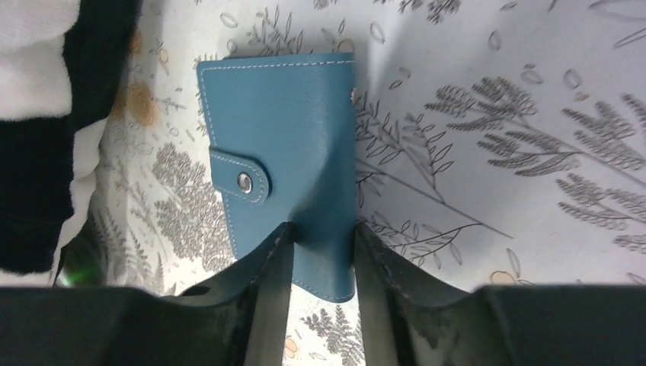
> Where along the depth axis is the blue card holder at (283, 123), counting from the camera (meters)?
0.128 meters
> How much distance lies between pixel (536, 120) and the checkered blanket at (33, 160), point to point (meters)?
0.222 meters
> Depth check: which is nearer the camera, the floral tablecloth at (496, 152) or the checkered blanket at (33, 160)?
the floral tablecloth
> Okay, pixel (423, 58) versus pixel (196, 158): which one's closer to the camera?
pixel (423, 58)
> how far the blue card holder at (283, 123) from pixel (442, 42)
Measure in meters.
0.063 meters
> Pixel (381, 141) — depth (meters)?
0.133 meters
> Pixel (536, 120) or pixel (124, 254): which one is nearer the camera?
pixel (536, 120)
